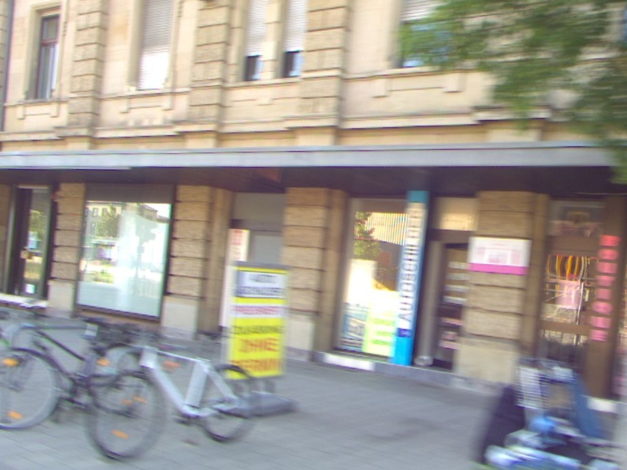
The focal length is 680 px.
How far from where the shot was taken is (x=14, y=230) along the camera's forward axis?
19279 mm

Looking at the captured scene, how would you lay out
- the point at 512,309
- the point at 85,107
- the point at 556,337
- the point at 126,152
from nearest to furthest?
the point at 512,309, the point at 556,337, the point at 126,152, the point at 85,107

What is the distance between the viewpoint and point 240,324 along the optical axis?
7552mm

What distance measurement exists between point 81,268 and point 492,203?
10.3m

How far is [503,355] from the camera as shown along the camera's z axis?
10117 millimetres

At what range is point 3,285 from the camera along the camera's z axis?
65.2 ft

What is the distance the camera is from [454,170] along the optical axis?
9507mm

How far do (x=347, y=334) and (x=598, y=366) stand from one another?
15.8 ft

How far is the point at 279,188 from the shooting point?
13.4 m

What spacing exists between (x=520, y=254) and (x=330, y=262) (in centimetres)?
384

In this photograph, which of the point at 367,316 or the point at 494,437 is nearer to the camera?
the point at 494,437

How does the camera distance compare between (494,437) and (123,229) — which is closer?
(494,437)

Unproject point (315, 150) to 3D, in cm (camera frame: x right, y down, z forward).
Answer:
(6, -122, 1073)

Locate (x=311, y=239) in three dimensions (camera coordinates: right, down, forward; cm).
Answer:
(0, 9, 1276)

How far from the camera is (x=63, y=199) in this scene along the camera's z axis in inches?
694

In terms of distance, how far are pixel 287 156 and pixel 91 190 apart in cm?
737

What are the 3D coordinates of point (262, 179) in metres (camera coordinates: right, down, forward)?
(-0.88, -0.94, 12.67)

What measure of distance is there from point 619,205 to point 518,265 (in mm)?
1696

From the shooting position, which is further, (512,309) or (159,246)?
(159,246)

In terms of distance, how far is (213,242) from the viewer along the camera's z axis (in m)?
14.6

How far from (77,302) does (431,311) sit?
8.93 meters

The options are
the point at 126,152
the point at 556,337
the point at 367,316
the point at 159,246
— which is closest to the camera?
the point at 556,337

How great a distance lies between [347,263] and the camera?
1321 centimetres
